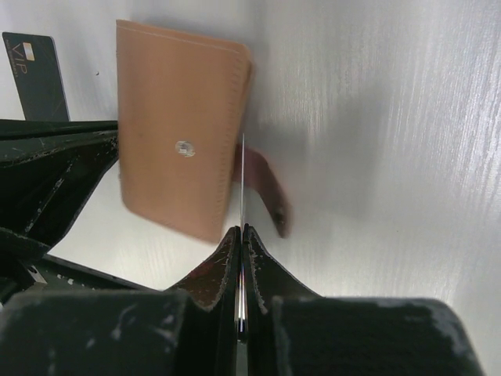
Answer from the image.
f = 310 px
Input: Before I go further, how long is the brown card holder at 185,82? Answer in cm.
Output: around 10.4 cm
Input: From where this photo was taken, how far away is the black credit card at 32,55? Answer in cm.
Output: Approximately 20.9 cm.
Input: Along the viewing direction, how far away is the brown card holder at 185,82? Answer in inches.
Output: It's 5.6 in away.
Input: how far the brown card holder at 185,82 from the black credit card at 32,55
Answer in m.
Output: 0.144 m
